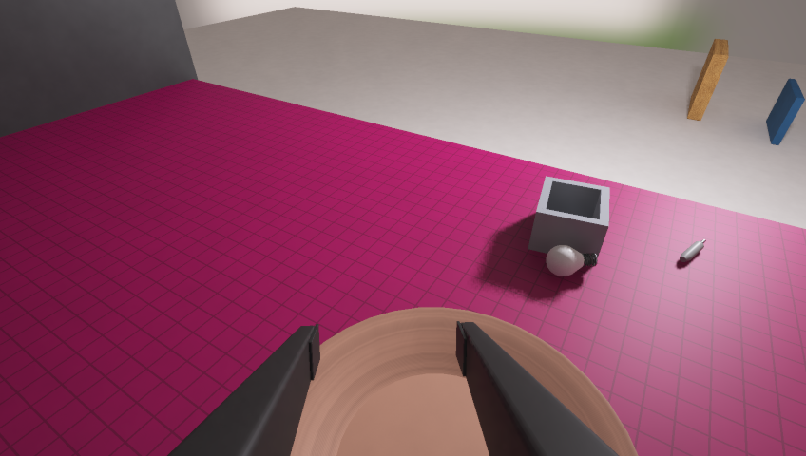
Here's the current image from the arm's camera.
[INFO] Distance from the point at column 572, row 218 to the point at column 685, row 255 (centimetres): 13
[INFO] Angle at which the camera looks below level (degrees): 36
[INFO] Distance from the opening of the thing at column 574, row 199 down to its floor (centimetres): 4
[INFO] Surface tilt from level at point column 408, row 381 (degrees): 2
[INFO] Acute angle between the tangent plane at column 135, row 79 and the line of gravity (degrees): 0
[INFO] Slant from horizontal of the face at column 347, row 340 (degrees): 25
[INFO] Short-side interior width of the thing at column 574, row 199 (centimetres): 5
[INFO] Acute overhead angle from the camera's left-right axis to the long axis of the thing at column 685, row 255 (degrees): 38
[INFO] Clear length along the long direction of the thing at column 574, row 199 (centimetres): 6
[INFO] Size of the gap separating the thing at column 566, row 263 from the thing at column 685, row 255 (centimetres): 10
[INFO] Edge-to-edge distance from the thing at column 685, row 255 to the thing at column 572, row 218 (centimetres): 8
